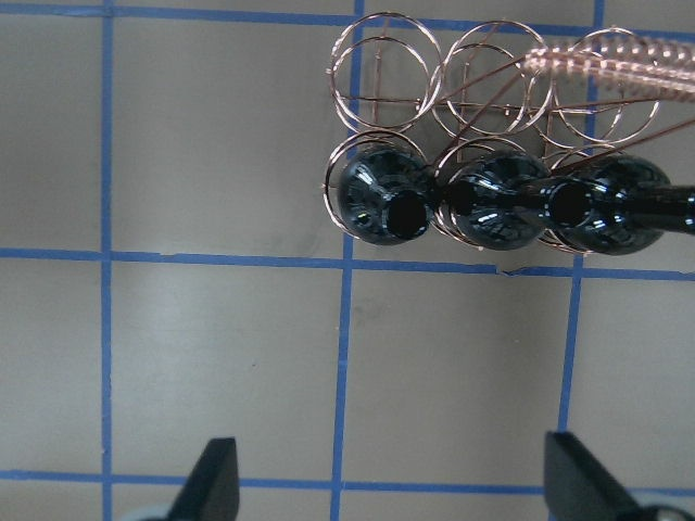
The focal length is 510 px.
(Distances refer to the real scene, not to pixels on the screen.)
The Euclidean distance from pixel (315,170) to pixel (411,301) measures 0.165 meters.
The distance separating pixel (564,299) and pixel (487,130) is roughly 0.192 meters.
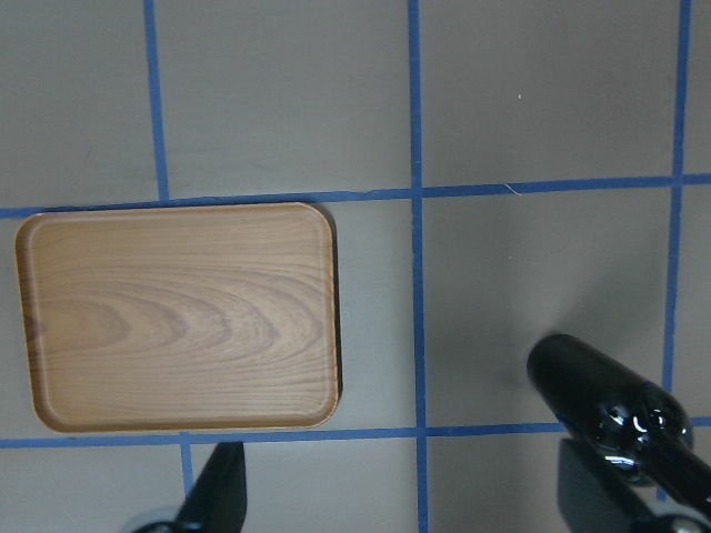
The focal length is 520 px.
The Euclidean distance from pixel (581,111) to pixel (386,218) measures 0.205 meters.
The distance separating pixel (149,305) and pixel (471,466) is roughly 0.363 meters.
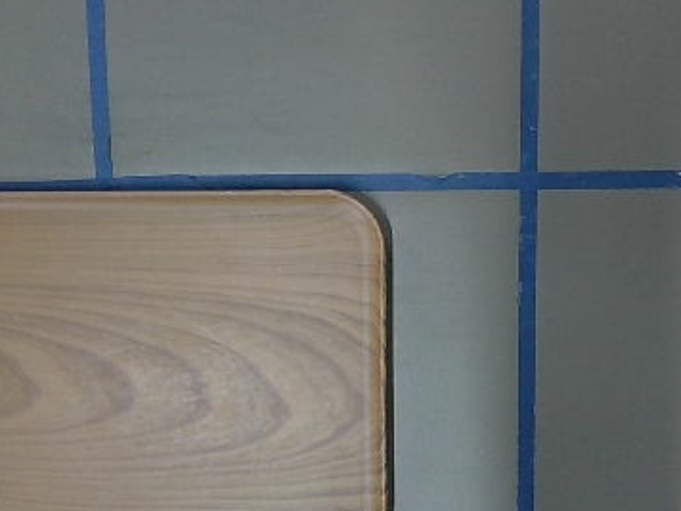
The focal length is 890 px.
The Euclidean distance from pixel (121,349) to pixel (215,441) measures 0.077 meters.
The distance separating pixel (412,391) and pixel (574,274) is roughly 0.116 meters.
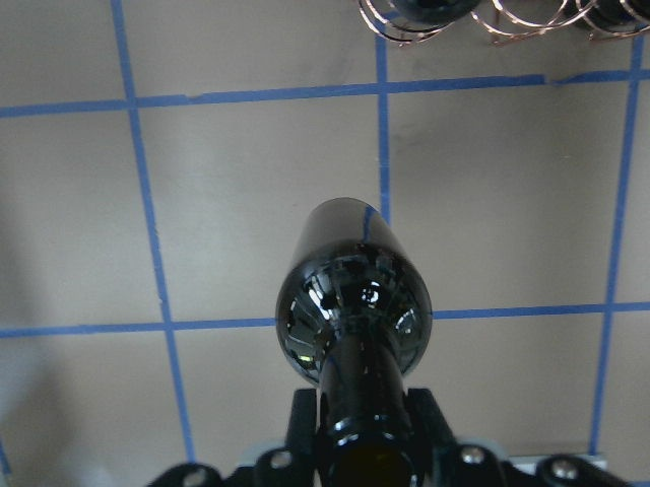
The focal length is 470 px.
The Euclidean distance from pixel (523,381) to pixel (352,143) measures 0.332 meters.
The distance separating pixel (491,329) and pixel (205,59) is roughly 0.406 meters.
